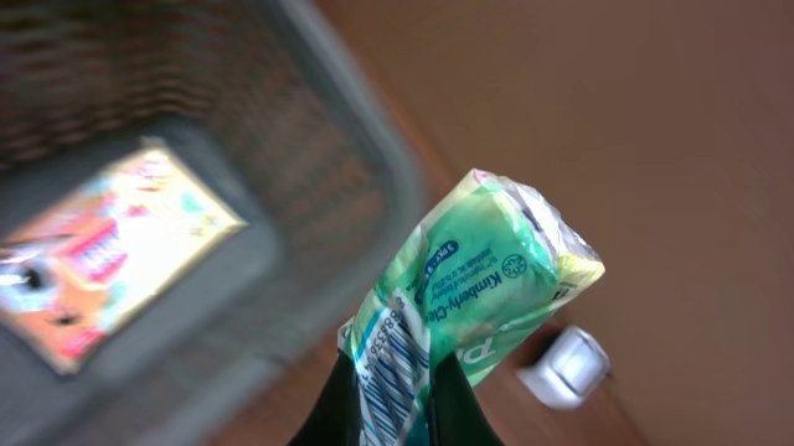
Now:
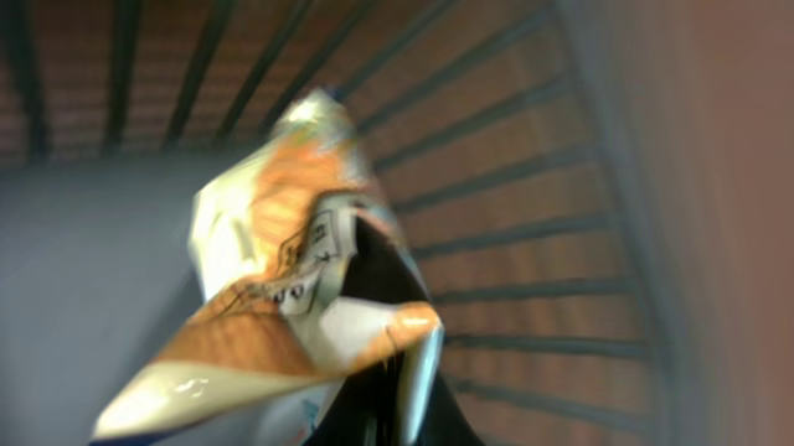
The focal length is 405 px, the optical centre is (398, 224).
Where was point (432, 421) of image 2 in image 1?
on the gripper
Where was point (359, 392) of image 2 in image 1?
on the gripper
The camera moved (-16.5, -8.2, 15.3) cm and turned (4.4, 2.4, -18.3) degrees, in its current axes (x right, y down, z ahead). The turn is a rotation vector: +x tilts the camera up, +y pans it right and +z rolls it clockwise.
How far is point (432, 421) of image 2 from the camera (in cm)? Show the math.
Match in image 1: it moves with the camera, so can't triangulate
Estimated depth: about 6.0 cm
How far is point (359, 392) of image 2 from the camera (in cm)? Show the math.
Match in image 1: it moves with the camera, so can't triangulate
Estimated depth: about 7.0 cm
